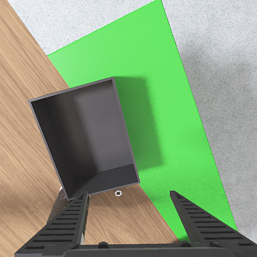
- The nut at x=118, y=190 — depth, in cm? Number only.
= 28.9
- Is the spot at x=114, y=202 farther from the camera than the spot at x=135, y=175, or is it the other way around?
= spot at x=114, y=202
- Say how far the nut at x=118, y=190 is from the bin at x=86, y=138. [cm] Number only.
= 9.9
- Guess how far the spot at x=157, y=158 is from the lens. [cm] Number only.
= 28.7
